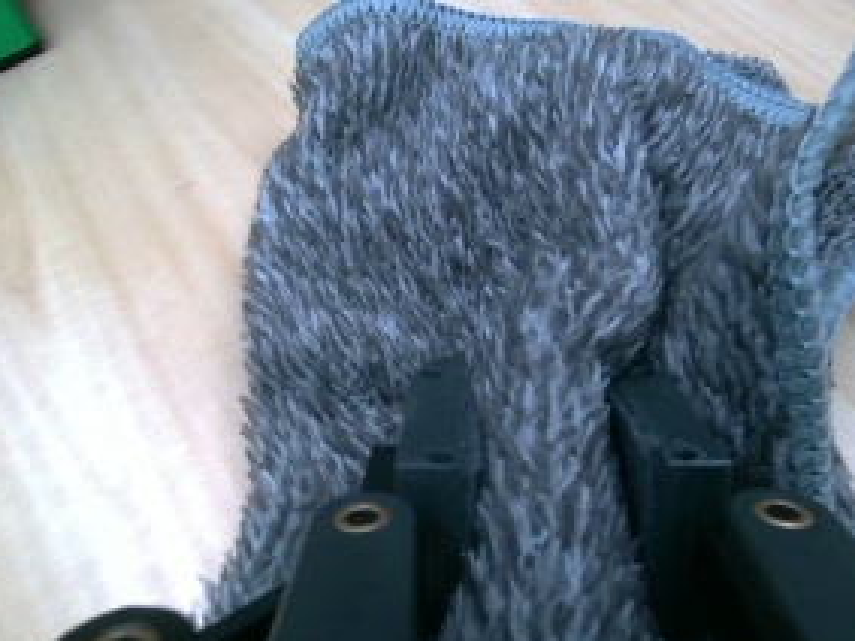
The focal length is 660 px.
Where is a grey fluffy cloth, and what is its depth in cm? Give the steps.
Position in the image: (563, 204)
Edges: (245, 314), (824, 380)
Size in pixels = sqrt((824 - 245)^2 + (380 - 314)^2) = 583 px
Real size: about 8.4 cm
Distance = focal length * real size / size in pixels = 660 * 8.4 / 583 = 9.5 cm
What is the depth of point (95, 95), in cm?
16.0
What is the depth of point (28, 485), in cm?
11.5
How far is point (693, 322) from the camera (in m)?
0.092
